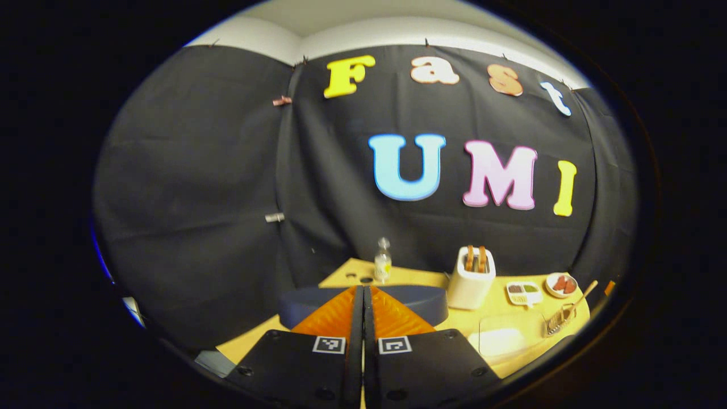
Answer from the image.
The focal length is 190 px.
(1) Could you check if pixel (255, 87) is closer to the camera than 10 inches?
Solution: No.
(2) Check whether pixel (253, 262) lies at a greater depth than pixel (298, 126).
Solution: No.
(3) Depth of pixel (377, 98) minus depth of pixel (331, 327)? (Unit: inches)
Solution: Approximately 25 inches.
